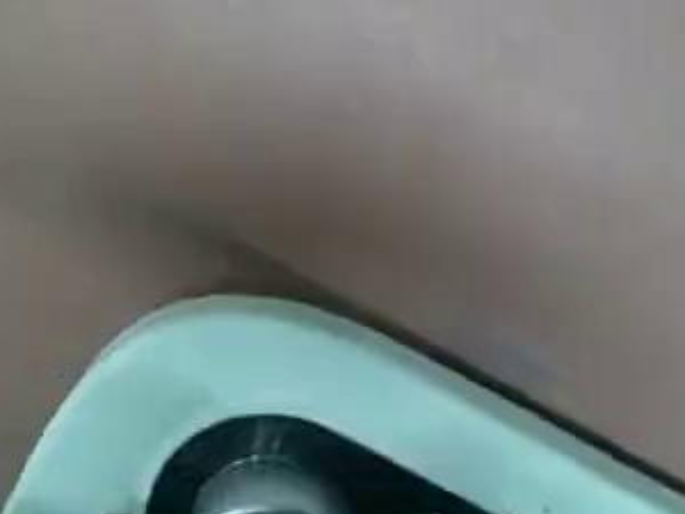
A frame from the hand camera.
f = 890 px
**Question:** The spot at pixel <348, 49> is how far from the camera, in centimetres?
**Answer:** 21.1 centimeters.

**Question:** How far is it from the spot at pixel <348, 49> over to the spot at pixel <407, 435>, in centimetres?
**Answer:** 9.3 centimeters.

**Question:** how far is it the spot at pixel <142, 26> to the spot at pixel <400, 382>
[centimetres]
**Answer:** 10.6 centimeters.

**Question:** Need depth of the spot at pixel <33, 213> from the camera. [centimetres]
**Answer:** 21.8 centimeters.

**Question:** How much extra depth does the spot at pixel <37, 126> have over the spot at pixel <407, 435>, in centimetres?
**Answer:** 4.3 centimeters.

**Question:** Please identify which of the spot at pixel <400, 382> and the spot at pixel <142, 26> is nearest the camera.
**Answer:** The spot at pixel <400, 382>.

**Question:** Tell me the distance between the spot at pixel <37, 126> and the spot at pixel <238, 469>. [centimetres]
**Answer:** 10.1 centimeters.

**Question:** Where along the depth axis is the spot at pixel <238, 469>, counting from the camera, in centimetres?
**Answer:** 16.7 centimeters.

